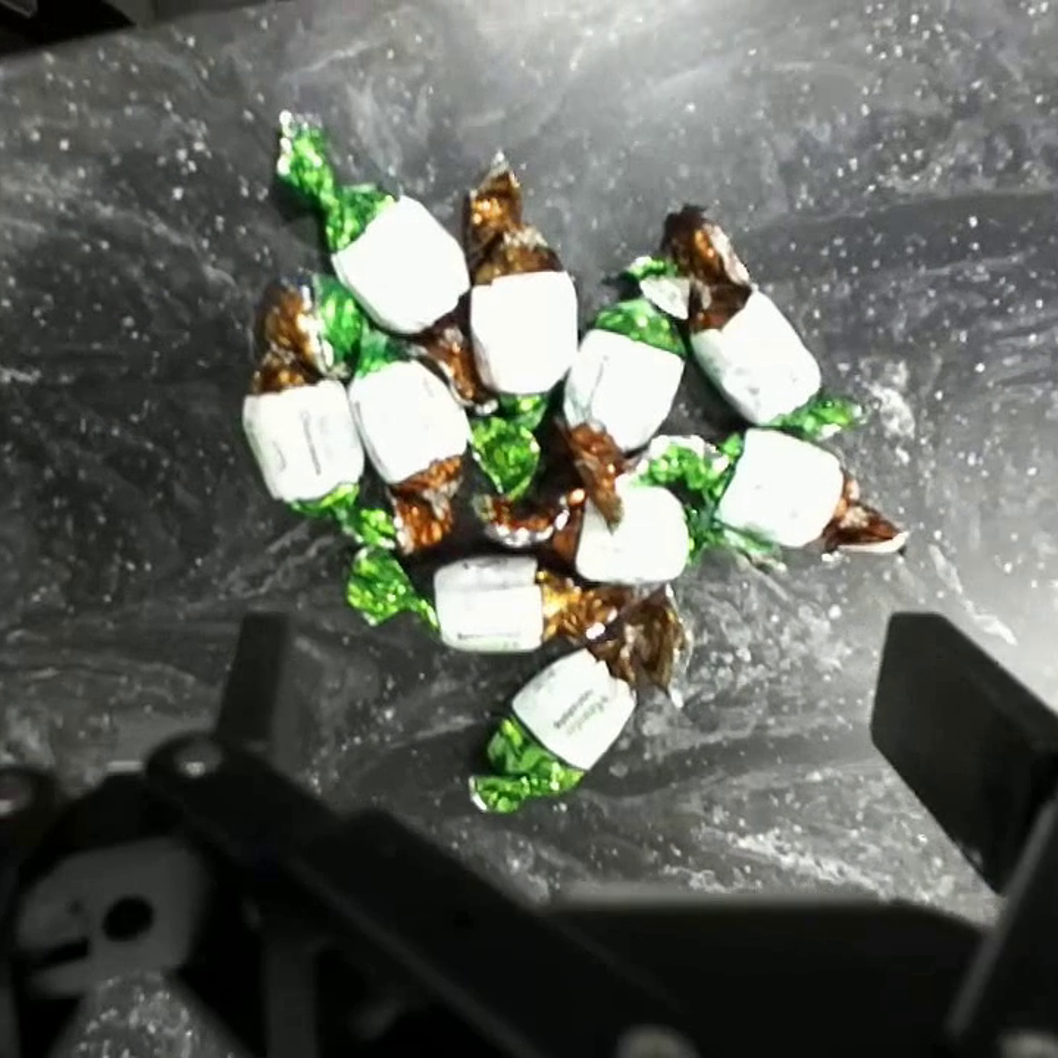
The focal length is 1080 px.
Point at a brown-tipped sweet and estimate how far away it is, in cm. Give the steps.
Pixel: (701, 252)
Opposite edges: (690, 205), (725, 323)
Size in pixels = √((725 - 690)² + (323 - 205)²) = 123 px
Physical size ≈ 2.3 cm
Depth = focal length · physical size / size in pixels = 1080 · 2.3 / 123 = 20.2 cm
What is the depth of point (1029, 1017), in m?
0.072
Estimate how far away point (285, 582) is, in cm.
23.0
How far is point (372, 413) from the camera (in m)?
0.207
